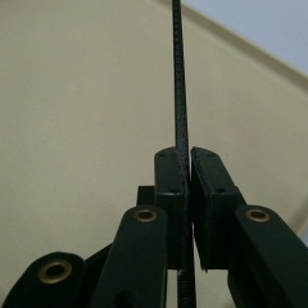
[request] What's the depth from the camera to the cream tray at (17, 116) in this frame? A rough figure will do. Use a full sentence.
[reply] The cream tray at (17, 116) is at a depth of 0.21m.
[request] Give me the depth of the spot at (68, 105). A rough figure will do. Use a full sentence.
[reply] The depth at the spot at (68, 105) is 0.22m.
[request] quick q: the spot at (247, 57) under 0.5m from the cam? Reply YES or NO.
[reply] YES
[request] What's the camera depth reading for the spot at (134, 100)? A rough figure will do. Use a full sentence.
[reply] Relative to the camera, the spot at (134, 100) sits at a depth of 0.22m.
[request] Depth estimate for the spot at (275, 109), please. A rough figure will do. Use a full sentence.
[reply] The spot at (275, 109) has a depth from the camera of 0.22m.
